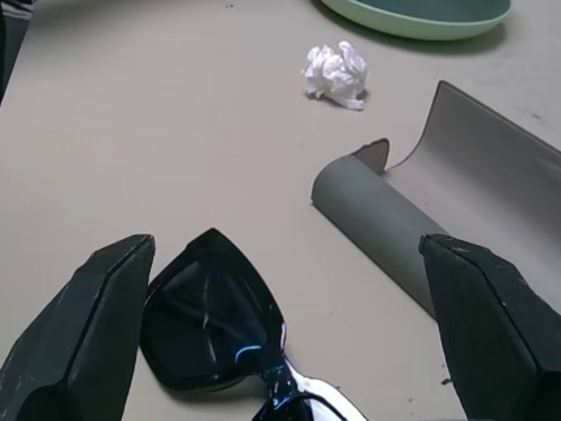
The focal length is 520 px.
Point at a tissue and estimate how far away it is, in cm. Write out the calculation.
Position in the image: (336, 76)
Opposite edges: (304, 70), (366, 77)
Size in pixels = √((366 − 304)² + (77 − 70)²) = 62 px
True size ≈ 4.0 cm
Depth = focal length × true size ÷ size in pixels = 520 × 4.0 ÷ 62 = 33.5 cm
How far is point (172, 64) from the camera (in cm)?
34.9
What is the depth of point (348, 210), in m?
0.248
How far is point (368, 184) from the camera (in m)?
0.245
